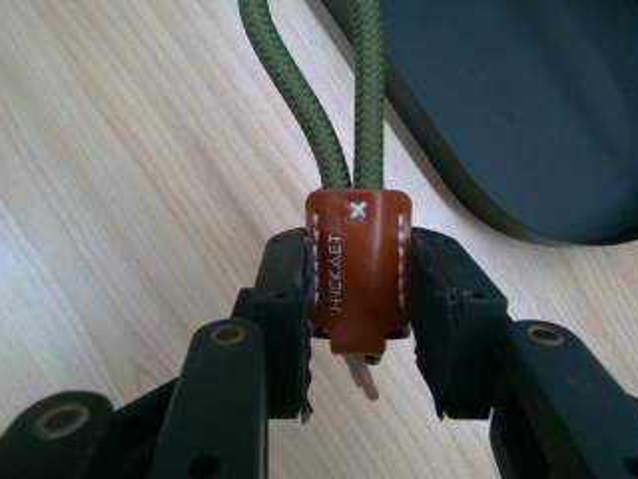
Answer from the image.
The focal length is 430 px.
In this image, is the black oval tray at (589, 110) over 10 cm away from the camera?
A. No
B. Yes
B
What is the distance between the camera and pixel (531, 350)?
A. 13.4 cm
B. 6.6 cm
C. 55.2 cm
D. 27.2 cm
B
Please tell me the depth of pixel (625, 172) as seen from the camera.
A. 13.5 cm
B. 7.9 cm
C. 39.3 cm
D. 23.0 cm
D
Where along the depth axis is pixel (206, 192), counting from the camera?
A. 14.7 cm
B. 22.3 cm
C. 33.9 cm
B
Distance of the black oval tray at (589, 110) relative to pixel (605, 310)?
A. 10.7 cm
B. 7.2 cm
A
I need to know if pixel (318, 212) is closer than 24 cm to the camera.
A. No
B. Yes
B
